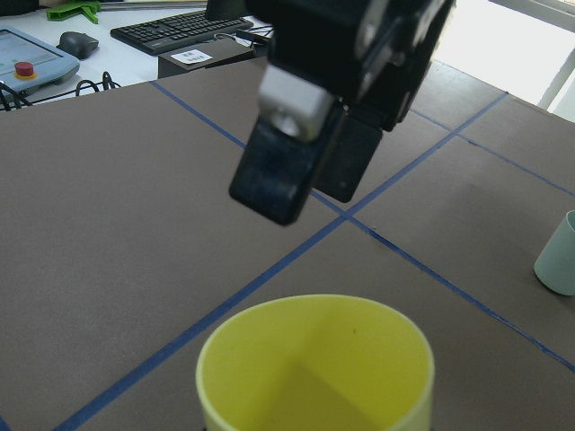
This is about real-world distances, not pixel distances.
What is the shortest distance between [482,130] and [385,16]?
815 mm

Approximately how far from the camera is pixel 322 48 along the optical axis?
125 millimetres

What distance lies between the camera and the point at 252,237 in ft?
1.53

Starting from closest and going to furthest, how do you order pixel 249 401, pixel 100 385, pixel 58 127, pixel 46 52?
pixel 249 401 → pixel 100 385 → pixel 58 127 → pixel 46 52

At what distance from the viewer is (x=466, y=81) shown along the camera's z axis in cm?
107.1

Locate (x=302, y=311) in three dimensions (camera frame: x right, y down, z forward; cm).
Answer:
(0.6, 3.7, 16.6)

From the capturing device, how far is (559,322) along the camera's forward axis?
1.548ft

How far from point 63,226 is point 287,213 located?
336 millimetres

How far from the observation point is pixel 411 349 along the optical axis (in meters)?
0.15

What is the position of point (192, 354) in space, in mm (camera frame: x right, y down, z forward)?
(-78, 113, 345)

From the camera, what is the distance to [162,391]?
1.040 ft

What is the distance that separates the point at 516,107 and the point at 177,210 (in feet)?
2.96

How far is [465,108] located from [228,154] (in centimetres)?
61.0

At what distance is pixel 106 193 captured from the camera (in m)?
0.47

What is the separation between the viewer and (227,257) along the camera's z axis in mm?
435

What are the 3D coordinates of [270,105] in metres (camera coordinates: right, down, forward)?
(-0.006, -0.039, 0.144)

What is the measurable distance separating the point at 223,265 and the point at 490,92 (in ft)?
3.02

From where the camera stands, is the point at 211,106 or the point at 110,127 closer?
the point at 110,127

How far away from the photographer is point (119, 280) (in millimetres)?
383

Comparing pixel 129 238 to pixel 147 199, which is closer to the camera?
pixel 129 238

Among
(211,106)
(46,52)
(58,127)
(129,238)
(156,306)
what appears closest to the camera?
(156,306)

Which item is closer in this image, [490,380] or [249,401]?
[249,401]

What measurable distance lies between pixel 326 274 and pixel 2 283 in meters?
0.30
